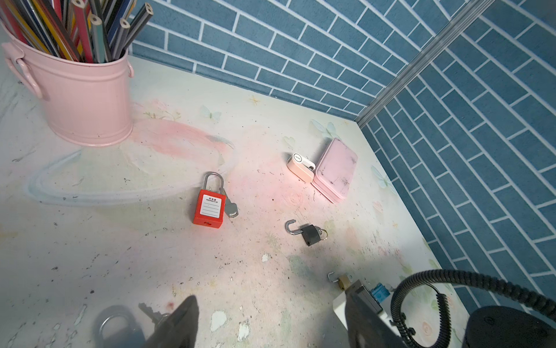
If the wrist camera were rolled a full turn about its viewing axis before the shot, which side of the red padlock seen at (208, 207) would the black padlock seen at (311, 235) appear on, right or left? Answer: right
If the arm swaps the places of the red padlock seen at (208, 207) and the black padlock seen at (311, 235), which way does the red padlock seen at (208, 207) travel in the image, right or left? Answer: right
